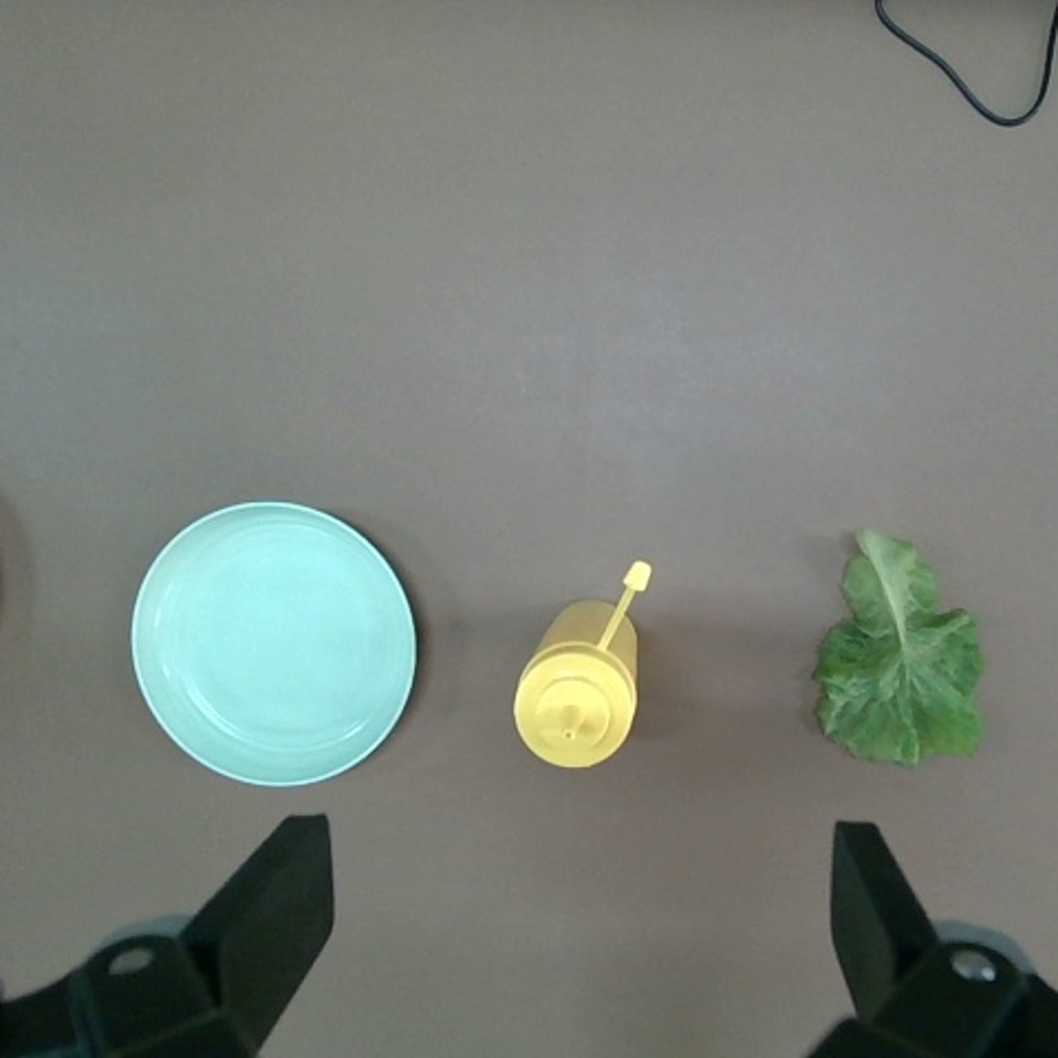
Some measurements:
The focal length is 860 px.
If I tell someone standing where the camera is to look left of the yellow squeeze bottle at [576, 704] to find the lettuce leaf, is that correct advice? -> no
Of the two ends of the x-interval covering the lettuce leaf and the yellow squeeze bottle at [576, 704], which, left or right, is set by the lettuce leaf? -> right
